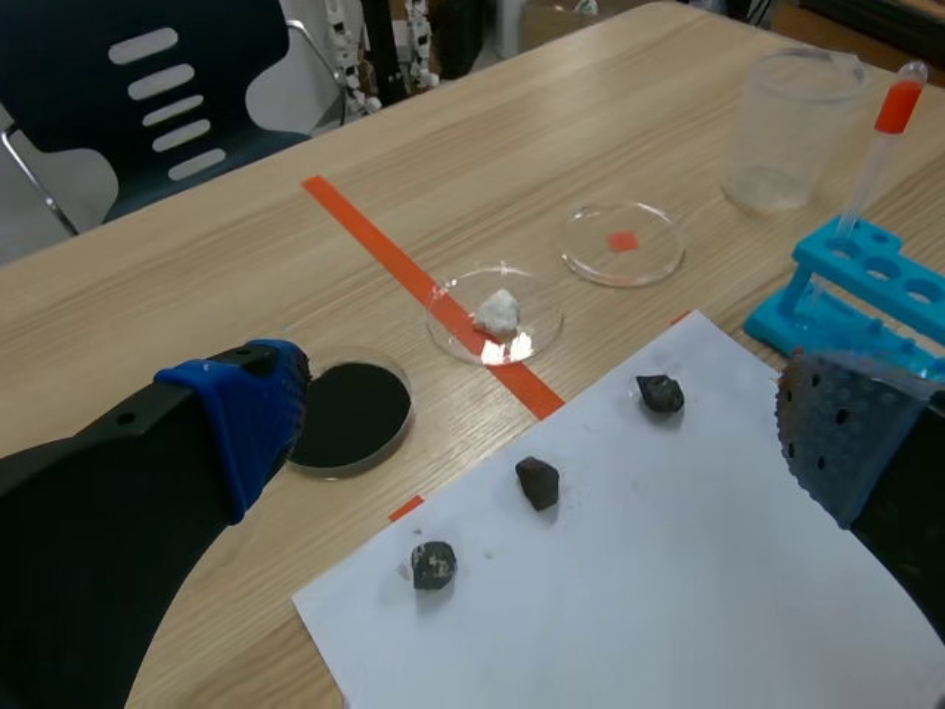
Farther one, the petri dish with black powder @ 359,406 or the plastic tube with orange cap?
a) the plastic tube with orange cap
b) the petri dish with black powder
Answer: b
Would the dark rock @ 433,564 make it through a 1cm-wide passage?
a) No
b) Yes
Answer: a
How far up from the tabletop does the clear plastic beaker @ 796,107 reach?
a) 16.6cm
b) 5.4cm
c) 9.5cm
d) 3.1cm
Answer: c
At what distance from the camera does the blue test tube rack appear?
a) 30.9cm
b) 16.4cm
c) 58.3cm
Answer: a
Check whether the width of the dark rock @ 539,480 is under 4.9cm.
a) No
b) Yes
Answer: b
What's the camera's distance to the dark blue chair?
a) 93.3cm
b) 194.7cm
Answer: a
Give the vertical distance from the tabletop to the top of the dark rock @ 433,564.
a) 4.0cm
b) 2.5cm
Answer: b
